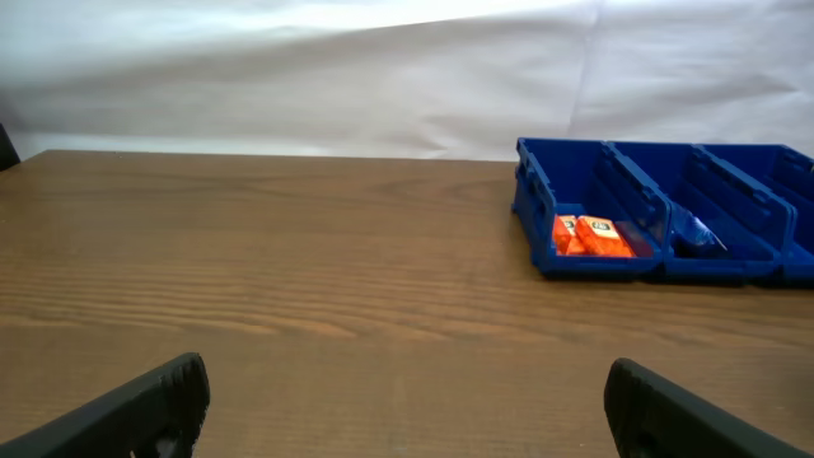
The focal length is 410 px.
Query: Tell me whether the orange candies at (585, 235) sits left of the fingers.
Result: Nope.
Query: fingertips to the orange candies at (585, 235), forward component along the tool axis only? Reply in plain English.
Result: Depth-wise, along the approach, the orange candies at (585, 235) lies in front of the fingers by 281 mm.
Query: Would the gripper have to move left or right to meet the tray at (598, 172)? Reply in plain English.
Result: From the hand's current position, the tray at (598, 172) is to the right.
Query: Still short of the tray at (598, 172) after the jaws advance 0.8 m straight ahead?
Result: Nope.
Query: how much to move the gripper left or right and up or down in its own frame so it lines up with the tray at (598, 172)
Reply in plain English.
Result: The alignment correction needed for the tray at (598, 172) in the gripper's frame is 198 mm right and 73 mm down.
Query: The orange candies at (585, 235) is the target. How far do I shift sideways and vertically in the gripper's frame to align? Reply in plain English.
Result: To center the orange candies at (585, 235) on the tool axis, the gripper moves 157 mm right and 102 mm down.
